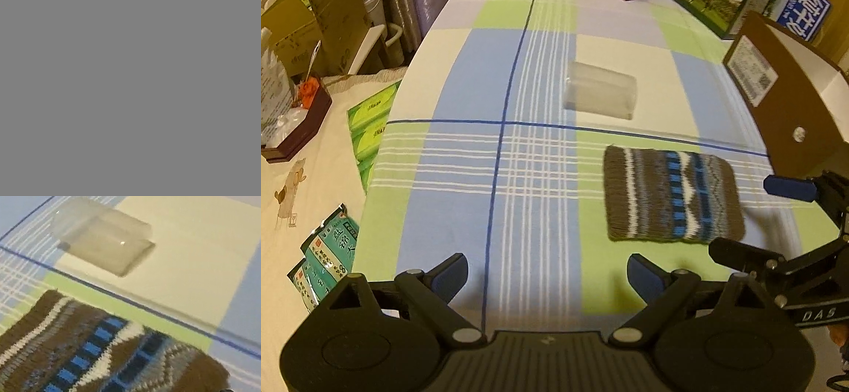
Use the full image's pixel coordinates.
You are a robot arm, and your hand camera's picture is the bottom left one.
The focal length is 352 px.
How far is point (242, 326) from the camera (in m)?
0.24
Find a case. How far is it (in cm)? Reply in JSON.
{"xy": [100, 239], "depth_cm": 30.9}
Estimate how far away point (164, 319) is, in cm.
25.0
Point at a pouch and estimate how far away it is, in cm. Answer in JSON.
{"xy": [100, 386], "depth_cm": 19.8}
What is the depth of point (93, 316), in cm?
23.2
